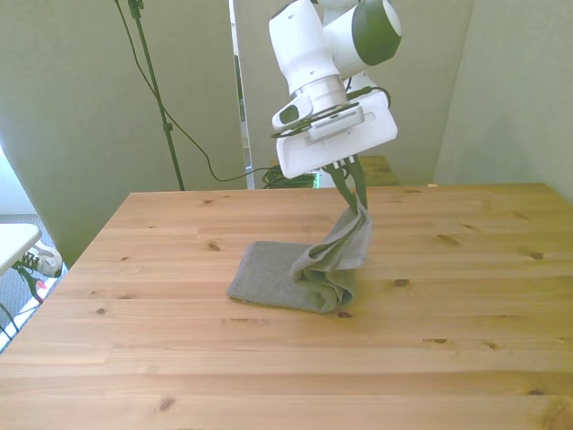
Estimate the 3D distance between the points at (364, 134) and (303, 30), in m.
0.18
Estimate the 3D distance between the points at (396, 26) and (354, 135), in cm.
17.7
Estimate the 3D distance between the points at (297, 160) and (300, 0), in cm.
23.9
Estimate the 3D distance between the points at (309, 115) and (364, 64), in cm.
13.7
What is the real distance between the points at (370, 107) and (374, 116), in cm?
1.6
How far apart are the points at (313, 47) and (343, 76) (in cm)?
10.4
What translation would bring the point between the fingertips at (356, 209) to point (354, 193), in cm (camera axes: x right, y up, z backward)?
-0.6, 2.6, 1.4
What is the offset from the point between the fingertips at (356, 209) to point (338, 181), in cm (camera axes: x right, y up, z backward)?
-3.3, 4.6, 1.6
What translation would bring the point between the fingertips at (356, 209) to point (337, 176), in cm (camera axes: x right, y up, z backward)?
-3.4, 5.4, 1.7
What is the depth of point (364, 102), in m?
0.56
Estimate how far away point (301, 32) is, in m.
0.53
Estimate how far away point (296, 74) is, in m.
0.55
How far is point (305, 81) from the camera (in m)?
0.54
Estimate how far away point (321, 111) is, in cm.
55.4
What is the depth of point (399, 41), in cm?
57.0
